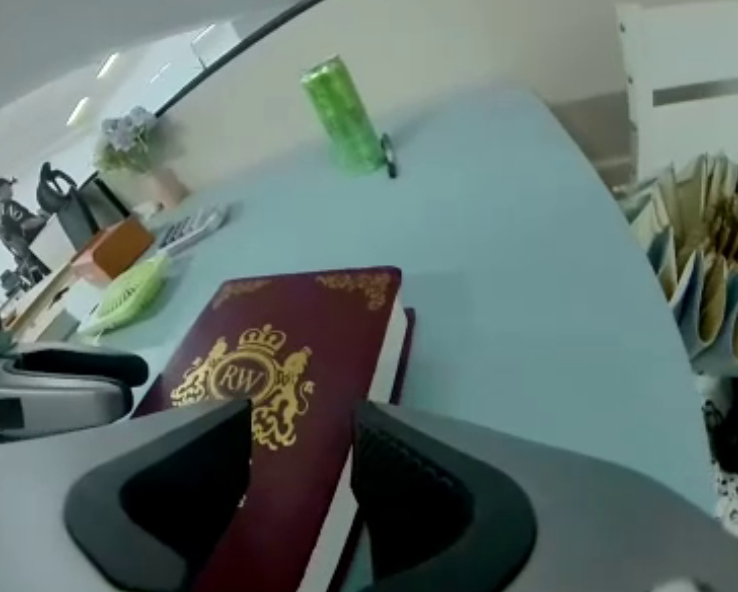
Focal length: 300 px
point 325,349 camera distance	15.8 cm
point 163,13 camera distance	202.0 cm
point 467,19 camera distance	37.5 cm
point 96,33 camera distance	146.5 cm
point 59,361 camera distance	15.6 cm
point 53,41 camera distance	114.1 cm
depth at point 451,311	20.2 cm
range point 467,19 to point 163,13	403.0 cm
